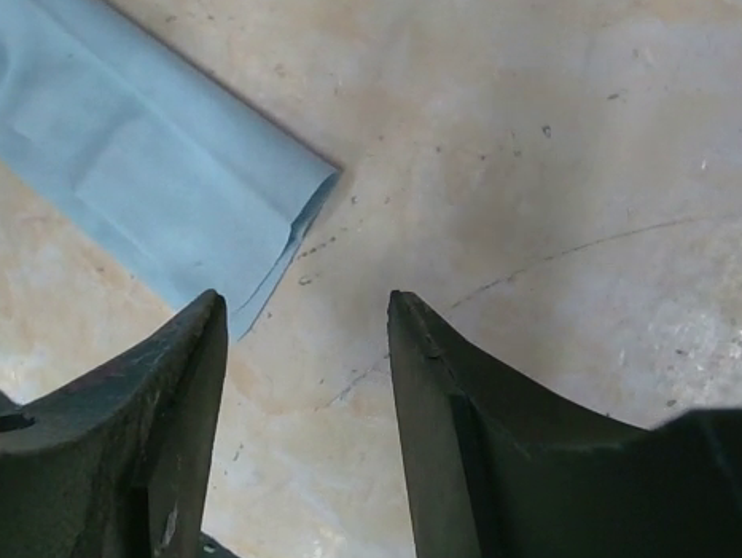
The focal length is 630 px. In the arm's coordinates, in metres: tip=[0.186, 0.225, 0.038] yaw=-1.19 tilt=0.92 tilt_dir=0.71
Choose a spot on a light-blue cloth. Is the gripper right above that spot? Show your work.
Light-blue cloth: pixel (204, 200)
Spot straight below the gripper: (353, 286)
Offset right in the picture: about -0.047 m
Offset up in the picture: about 0.024 m
Picture right, in the arm's axes = (cos(yaw), sin(yaw)) = (cos(-1.19), sin(-1.19)) = (0.372, -0.928)
Picture up, in the arm's axes = (-sin(yaw), cos(yaw)) = (0.928, 0.372)
Move = offset right * picture right + offset up * picture up = -0.047 * (0.372, -0.928) + 0.024 * (0.928, 0.372) = (0.005, 0.053) m
New position = tip + move = (0.186, 0.225) + (0.005, 0.053) = (0.191, 0.278) m
Length of the move = sqrt(0.005^2 + 0.053^2) = 0.053 m
Lined up (within 0.02 m)? 0.053 >= 0.02, so no
